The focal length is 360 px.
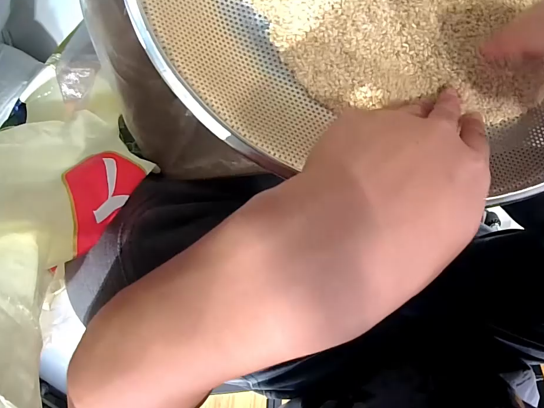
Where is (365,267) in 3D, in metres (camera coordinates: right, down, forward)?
(0.030, 0.021, 0.113)

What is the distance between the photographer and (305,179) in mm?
130

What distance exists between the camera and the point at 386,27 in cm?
23.0

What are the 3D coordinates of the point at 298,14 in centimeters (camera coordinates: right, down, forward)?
(1.2, -13.1, 22.7)

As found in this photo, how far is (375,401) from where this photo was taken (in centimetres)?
25.2

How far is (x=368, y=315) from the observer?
0.12 meters

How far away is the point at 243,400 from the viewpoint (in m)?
1.17

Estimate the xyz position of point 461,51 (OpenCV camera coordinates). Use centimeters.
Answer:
(13.0, -10.9, 21.3)

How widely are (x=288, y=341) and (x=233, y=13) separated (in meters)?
0.22

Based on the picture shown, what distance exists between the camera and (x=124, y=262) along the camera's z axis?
214 millimetres

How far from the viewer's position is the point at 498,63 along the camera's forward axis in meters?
0.20

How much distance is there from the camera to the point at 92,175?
200 mm

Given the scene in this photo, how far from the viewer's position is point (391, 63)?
0.24 m
